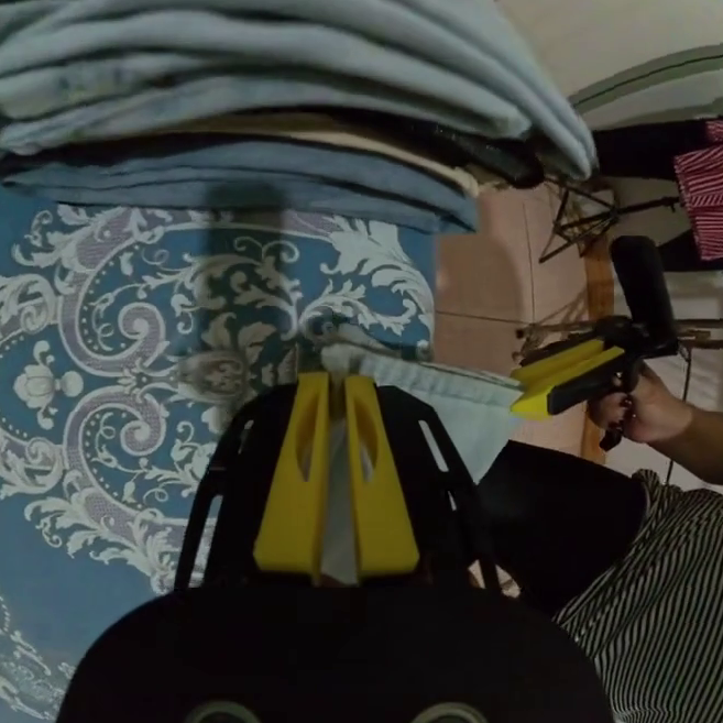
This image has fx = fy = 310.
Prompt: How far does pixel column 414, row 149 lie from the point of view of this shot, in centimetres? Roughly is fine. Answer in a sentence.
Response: The camera sees pixel column 414, row 149 at a depth of 20 centimetres.

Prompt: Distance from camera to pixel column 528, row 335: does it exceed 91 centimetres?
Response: yes

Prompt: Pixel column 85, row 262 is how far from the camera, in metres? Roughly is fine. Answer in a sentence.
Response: The camera sees pixel column 85, row 262 at a depth of 0.20 metres.

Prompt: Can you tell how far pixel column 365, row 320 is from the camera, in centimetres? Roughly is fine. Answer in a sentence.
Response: The camera is separated from pixel column 365, row 320 by 31 centimetres.

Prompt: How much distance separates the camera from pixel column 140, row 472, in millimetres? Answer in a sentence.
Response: From the viewpoint of this photo, pixel column 140, row 472 is 225 millimetres away.

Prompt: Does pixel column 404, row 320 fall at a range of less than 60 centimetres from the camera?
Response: yes

